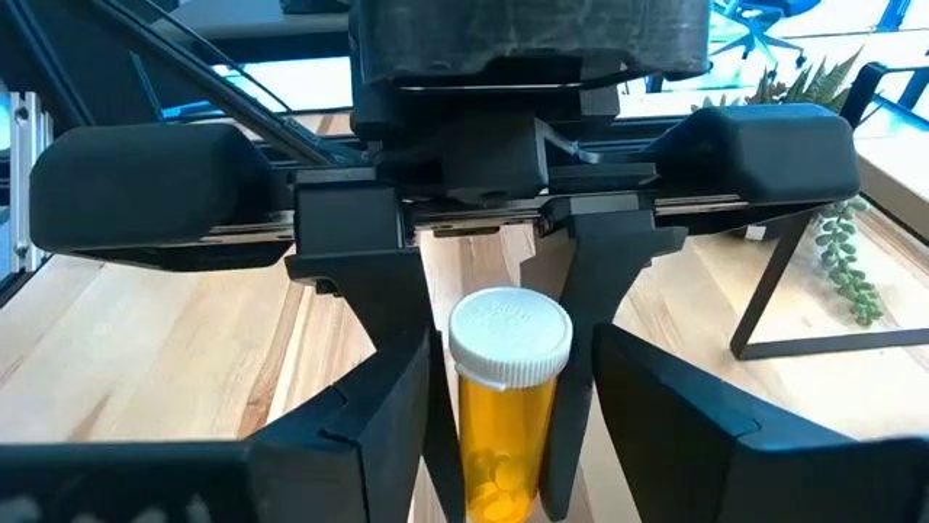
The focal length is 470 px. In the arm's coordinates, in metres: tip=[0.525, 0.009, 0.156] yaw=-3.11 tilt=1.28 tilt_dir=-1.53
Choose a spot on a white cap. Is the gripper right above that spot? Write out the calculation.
White cap: at (510, 334)
Going straight down, the gripper lands at: (519, 342)
Error right in the image ≈ -0.003 m
Error up in the image ≈ -0.008 m
Image right, in the arm's axes = (cos(yaw), sin(yaw)) = (cos(-3.11), sin(-3.11)) = (-1.000, -0.032)
Image up, in the arm's axes = (-sin(yaw), cos(yaw)) = (0.032, -1.000)
Move = error right × image right + error up × image up = -0.003 × (-1.000, -0.032) + (-0.008) × (0.032, -1.000) = (0.003, 0.008) m
New position = tip + move = (0.525, 0.009) + (0.003, 0.008) = (0.528, 0.017) m
Distance to move = √(0.003² + 0.008²) = 0.009 m
Lined up (within 0.02 m)? 0.009 < 0.02, so yes
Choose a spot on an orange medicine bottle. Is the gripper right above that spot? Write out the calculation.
Orange medicine bottle: at (501, 438)
Going straight down, the gripper lands at: (519, 342)
Error right in the image ≈ -0.006 m
Error up in the image ≈ -0.018 m
Image right, in the arm's axes = (cos(yaw), sin(yaw)) = (cos(-3.11), sin(-3.11)) = (-1.000, -0.032)
Image up, in the arm's axes = (-sin(yaw), cos(yaw)) = (0.032, -1.000)
Move = error right × image right + error up × image up = -0.006 × (-1.000, -0.032) + (-0.018) × (0.032, -1.000) = (0.005, 0.018) m
New position = tip + move = (0.525, 0.009) + (0.005, 0.018) = (0.530, 0.027) m
Distance to move = √(0.005² + 0.018²) = 0.019 m
Lined up (within 0.02 m)? 0.019 < 0.02, so yes
